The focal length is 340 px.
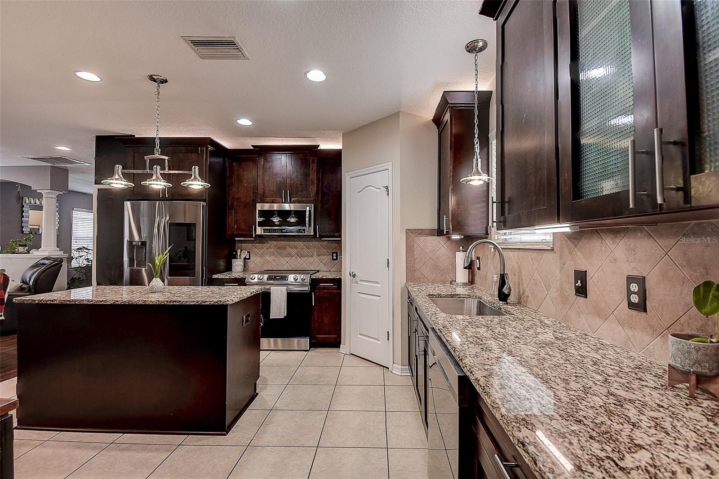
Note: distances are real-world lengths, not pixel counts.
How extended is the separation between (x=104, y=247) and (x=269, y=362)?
261cm

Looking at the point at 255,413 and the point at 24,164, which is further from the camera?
the point at 24,164

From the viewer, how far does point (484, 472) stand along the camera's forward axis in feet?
3.34

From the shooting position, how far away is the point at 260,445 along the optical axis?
2.19 m

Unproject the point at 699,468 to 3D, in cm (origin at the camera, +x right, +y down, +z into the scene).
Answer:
(58, 39, 58)

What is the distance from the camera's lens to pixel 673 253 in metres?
1.05

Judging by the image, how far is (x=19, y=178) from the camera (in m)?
6.15

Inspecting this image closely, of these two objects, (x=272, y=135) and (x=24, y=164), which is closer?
(x=272, y=135)

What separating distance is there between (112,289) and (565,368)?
322cm

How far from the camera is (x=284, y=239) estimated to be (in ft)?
16.6

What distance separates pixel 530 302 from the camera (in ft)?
6.89

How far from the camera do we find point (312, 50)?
2.39 meters

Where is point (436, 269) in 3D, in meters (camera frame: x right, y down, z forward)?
(0.79, 0.31, 3.52)

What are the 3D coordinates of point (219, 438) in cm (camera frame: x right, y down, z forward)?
(-93, 132, 226)

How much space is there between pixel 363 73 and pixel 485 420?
2.52m

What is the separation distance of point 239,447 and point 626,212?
2.38 m

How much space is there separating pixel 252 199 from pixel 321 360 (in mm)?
2377

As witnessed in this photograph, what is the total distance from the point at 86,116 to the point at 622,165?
464 cm

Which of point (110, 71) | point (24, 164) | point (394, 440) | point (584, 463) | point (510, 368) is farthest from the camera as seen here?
point (24, 164)

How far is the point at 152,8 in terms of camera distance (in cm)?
197

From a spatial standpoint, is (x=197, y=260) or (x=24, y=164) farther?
(x=24, y=164)

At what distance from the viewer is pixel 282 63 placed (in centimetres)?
258

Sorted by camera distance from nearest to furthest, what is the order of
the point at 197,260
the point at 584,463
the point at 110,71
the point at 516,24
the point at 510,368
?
the point at 584,463
the point at 510,368
the point at 516,24
the point at 110,71
the point at 197,260
